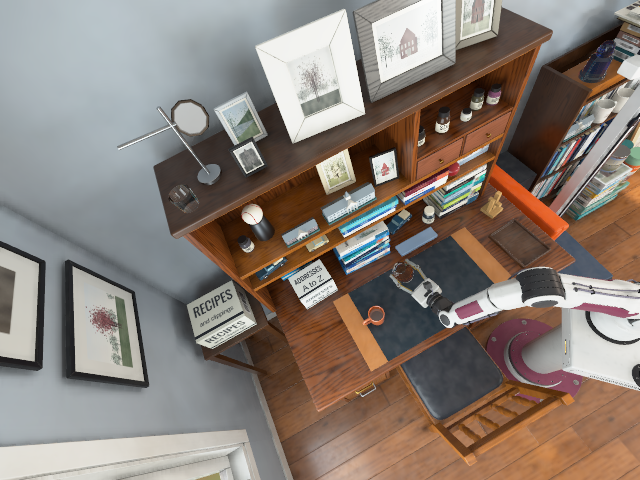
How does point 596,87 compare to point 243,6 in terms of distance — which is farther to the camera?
point 596,87

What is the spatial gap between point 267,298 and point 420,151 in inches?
35.24

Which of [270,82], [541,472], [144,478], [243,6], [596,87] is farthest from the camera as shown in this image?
[541,472]

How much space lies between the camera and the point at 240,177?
859mm

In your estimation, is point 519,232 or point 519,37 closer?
point 519,37

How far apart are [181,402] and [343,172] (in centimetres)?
109.3

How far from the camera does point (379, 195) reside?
3.902 feet

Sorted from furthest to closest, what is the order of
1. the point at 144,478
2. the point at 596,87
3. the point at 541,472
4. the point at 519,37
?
the point at 541,472
the point at 596,87
the point at 144,478
the point at 519,37

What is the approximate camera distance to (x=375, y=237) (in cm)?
133.2

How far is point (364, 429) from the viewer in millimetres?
1845

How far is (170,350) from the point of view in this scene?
1331 millimetres

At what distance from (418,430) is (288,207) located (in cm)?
150.0

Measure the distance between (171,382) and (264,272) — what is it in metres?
0.561

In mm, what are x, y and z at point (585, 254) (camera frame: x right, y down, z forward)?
(1668, 91, 1962)

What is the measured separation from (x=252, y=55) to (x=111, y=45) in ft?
1.148

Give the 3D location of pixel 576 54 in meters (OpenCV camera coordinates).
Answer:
(1.264, -0.914, 1.539)

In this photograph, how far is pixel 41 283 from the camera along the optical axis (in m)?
0.862

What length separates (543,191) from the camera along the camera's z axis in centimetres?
215.1

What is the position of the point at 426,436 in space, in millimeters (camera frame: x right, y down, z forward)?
(602, 1111, 1766)

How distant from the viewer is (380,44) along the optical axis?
80.2cm

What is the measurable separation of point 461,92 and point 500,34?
282 millimetres

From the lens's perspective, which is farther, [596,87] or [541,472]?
[541,472]

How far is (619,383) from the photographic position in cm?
103.7
